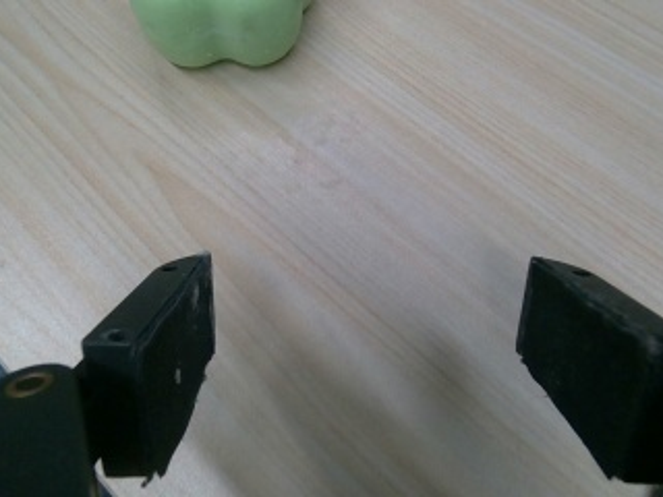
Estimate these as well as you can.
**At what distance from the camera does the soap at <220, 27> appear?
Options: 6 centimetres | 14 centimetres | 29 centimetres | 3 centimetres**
14 centimetres

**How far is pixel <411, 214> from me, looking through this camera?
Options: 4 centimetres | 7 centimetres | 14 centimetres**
14 centimetres

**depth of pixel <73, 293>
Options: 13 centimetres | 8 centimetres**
13 centimetres

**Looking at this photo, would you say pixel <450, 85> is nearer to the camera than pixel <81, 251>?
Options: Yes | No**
No

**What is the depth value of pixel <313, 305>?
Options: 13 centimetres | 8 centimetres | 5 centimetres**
13 centimetres

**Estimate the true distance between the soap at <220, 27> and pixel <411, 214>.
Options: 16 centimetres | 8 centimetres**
8 centimetres

